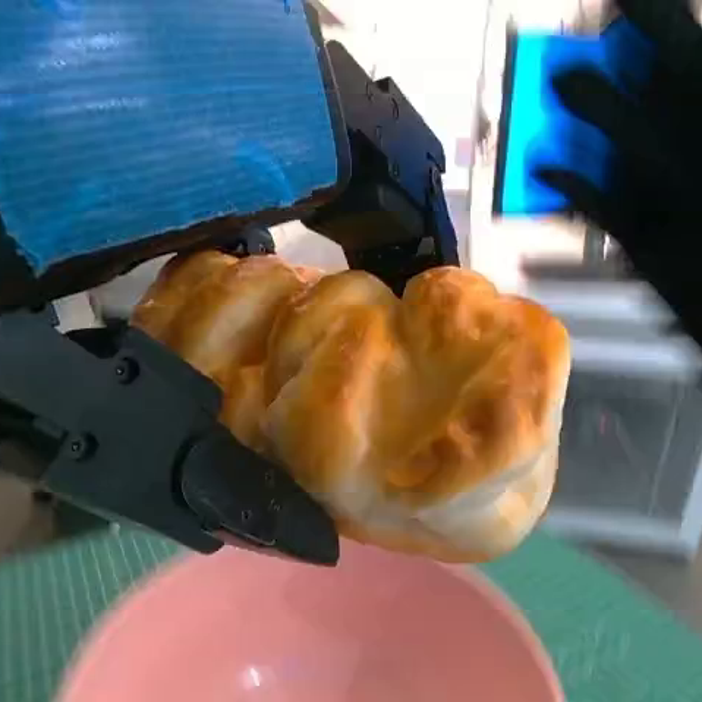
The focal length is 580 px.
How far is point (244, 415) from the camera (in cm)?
12.0
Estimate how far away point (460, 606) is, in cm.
28.7
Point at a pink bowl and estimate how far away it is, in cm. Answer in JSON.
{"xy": [230, 626], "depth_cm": 29.7}
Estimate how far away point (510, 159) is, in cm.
109.8
